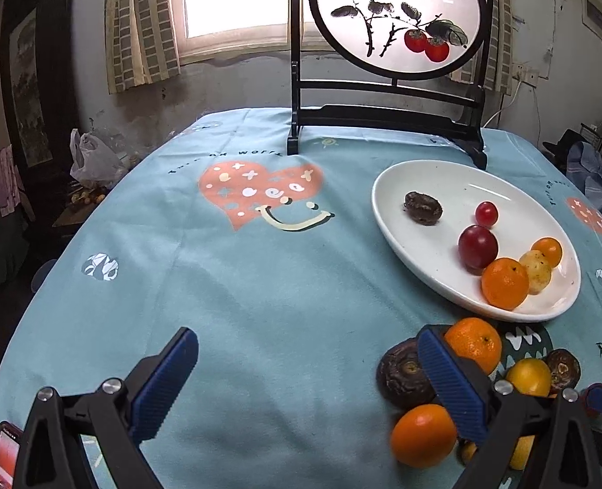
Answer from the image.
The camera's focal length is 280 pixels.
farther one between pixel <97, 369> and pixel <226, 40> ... pixel <226, 40>
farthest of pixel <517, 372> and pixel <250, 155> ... pixel <250, 155>
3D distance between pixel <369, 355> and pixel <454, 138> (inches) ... 18
